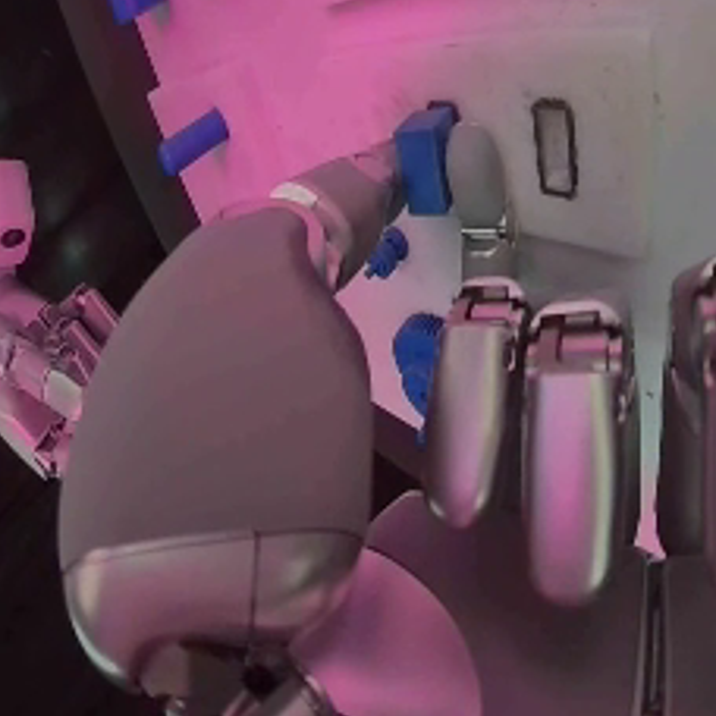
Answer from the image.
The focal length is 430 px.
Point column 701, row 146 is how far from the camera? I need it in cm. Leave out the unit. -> 7.7
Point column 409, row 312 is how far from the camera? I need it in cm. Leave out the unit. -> 21.4
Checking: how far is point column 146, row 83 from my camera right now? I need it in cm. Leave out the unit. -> 29.6
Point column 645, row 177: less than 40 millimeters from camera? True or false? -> False.
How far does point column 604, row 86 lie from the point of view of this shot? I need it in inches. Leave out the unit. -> 3.2
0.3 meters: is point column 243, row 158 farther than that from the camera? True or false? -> False.
